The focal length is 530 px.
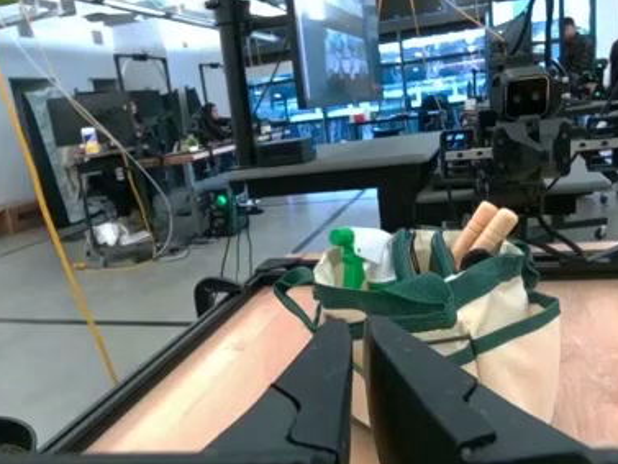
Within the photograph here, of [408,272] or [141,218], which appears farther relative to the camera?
[141,218]

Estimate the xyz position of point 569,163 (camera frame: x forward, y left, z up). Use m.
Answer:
(0.547, -0.266, 0.070)

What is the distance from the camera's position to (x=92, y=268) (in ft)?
14.431

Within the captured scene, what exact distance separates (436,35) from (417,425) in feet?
17.964

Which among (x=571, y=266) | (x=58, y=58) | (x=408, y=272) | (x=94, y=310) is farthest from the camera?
(x=58, y=58)

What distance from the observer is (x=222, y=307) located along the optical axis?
2.326ft

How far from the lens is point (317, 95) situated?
108.3cm

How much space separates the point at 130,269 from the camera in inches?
167.94

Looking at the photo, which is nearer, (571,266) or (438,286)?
(438,286)

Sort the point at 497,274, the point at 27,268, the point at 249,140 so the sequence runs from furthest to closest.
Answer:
the point at 27,268 > the point at 249,140 > the point at 497,274

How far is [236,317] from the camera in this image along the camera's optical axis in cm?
70.9

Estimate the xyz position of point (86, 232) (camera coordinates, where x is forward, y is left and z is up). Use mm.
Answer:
(5025, 2131, -1)

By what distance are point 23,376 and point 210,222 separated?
8.544ft

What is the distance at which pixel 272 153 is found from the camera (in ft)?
3.880

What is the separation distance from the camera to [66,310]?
11.123 ft

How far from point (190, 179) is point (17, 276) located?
1.675 m

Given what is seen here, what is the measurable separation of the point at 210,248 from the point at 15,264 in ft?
6.030

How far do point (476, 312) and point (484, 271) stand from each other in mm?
29

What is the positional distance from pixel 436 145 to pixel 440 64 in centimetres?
418.6

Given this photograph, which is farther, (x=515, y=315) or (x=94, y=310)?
(x=94, y=310)

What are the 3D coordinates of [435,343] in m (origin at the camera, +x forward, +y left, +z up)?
(0.311, -0.074, -0.065)

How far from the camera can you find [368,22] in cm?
150.7

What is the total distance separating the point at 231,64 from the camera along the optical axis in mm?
1189
